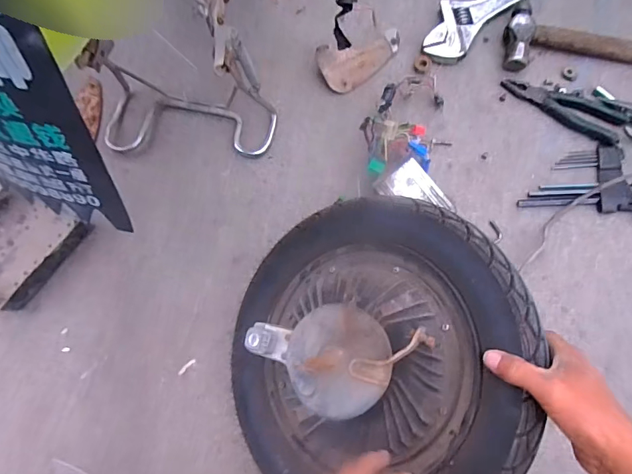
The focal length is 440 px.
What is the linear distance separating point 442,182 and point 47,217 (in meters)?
0.59

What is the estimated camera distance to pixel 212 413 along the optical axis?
1.986 feet

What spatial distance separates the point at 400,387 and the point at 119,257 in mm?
451

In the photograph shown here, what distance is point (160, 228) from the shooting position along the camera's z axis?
2.222 feet

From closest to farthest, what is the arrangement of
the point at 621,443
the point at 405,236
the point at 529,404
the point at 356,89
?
the point at 621,443 → the point at 529,404 → the point at 405,236 → the point at 356,89

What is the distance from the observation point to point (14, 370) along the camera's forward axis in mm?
638

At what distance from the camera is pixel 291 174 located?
677 mm

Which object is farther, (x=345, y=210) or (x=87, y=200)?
(x=345, y=210)

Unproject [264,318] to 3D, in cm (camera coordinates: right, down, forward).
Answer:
(-6.3, 10.2, 56.2)

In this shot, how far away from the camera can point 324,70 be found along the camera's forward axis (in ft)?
2.24

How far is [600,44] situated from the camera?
2.122 ft

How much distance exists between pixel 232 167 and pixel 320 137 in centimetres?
14.2

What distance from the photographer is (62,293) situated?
661mm

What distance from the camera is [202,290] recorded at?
2.129 feet

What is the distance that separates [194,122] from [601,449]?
2.136 ft

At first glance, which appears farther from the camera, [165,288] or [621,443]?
[165,288]

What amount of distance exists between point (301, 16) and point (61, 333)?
1.987 feet

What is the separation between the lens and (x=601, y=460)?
0.33 m

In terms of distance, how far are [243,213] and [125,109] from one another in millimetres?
255

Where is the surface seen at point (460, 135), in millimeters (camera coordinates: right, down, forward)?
(222, -156, 665)

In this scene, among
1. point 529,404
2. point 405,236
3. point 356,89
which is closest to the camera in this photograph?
point 529,404

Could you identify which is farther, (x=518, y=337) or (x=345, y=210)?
(x=345, y=210)

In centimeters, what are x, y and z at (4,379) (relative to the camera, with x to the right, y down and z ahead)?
(-42.3, 19.4, 63.6)
